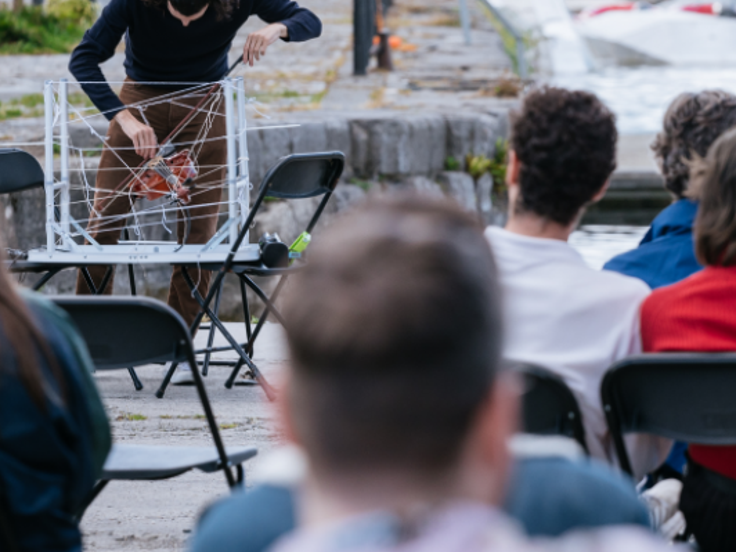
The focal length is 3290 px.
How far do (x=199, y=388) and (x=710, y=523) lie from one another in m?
1.15

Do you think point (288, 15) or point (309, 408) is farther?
point (288, 15)

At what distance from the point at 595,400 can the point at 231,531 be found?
114 inches

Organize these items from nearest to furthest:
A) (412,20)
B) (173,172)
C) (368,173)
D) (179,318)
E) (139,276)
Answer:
(179,318), (173,172), (139,276), (368,173), (412,20)

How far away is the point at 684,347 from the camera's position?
6463mm

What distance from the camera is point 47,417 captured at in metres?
5.48

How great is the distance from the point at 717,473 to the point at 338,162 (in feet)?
21.5

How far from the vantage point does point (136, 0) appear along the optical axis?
12.7m

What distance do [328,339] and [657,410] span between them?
10.8 feet

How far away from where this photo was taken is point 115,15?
1279 cm

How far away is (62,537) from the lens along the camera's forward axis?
570 centimetres

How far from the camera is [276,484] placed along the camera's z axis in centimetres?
361

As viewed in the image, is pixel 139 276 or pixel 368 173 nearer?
pixel 139 276

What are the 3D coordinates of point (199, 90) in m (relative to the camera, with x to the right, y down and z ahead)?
(-0.66, -0.73, 12.92)

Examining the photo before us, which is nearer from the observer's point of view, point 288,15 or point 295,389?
point 295,389

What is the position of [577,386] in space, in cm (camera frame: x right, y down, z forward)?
(41, 21, 638)

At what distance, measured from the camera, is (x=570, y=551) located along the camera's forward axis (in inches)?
119

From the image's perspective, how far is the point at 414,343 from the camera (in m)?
2.92

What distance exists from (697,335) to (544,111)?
1.86ft

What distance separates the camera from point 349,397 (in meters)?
2.92

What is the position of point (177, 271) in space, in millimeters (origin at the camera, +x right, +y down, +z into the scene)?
(-773, -17, 13397)

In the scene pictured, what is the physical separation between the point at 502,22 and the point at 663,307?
28719 mm

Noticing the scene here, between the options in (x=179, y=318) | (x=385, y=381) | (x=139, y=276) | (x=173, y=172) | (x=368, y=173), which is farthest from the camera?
(x=368, y=173)
